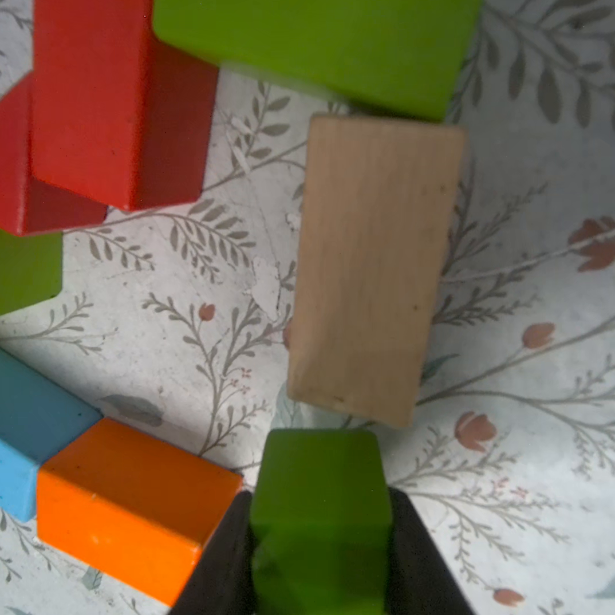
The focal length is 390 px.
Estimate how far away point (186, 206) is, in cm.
11.8
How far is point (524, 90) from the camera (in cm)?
8.9
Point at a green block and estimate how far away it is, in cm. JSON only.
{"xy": [361, 25], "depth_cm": 6.8}
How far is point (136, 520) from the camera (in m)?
0.12
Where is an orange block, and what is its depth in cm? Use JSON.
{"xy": [135, 500], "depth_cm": 12.1}
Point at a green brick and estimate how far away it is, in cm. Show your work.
Position in the image: (319, 517)
Endpoints: (254, 535), (389, 535)
Size in pixels = 389 - 254 = 135 px
True size: about 2.7 cm
Distance from the camera = focal length * true size / size in pixels = 390 * 2.7 / 135 = 7.8 cm
